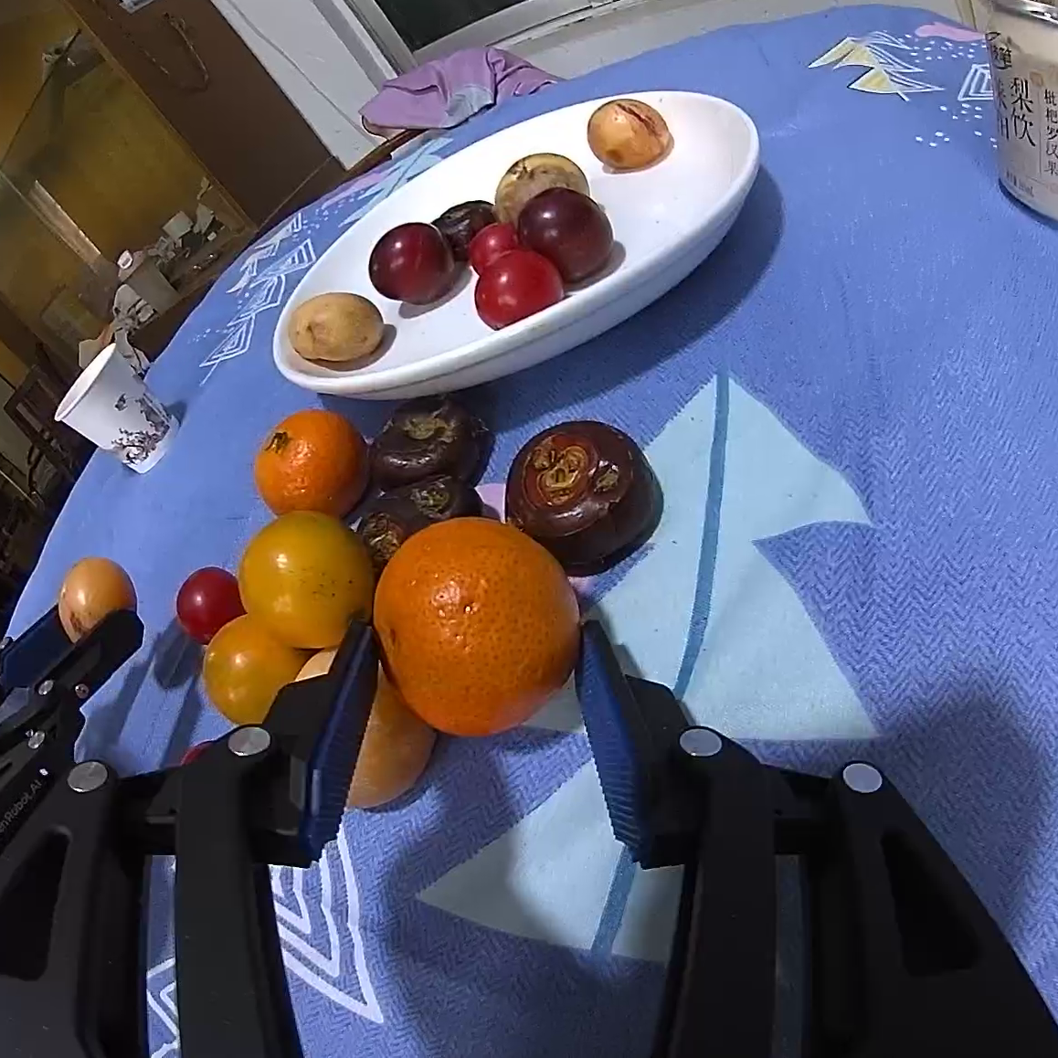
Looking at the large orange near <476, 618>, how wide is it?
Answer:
0.041 meters
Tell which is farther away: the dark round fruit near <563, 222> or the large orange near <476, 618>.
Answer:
the dark round fruit
